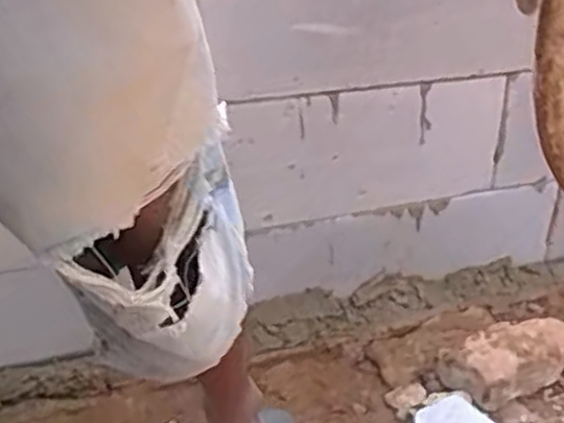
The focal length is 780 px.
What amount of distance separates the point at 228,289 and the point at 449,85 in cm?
64.3

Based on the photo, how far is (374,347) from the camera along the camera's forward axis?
1.293 metres

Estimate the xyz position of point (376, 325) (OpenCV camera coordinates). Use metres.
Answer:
(0.162, 0.195, 1.325)

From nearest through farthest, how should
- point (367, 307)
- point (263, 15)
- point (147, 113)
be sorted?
point (147, 113), point (263, 15), point (367, 307)

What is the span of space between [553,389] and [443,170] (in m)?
0.389

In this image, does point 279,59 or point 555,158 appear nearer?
point 555,158

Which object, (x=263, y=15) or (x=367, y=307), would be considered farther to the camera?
(x=367, y=307)

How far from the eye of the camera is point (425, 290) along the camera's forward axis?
1.384 m

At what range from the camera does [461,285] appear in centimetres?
139.5

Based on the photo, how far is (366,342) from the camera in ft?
4.286

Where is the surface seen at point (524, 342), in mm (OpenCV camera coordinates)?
(368, 197, 1150)

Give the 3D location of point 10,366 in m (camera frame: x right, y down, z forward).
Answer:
(-0.403, 0.232, 1.203)

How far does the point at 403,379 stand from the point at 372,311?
0.546 feet

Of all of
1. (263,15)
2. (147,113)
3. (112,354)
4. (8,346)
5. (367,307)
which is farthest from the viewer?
(367,307)

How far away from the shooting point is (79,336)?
4.048 feet

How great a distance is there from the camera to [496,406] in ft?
3.628

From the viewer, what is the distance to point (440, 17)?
1.108 m

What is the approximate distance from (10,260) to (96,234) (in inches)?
26.95

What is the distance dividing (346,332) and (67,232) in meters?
0.842

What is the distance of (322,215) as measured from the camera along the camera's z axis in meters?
1.245

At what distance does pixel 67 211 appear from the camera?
1.717 feet

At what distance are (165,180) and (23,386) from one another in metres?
0.735
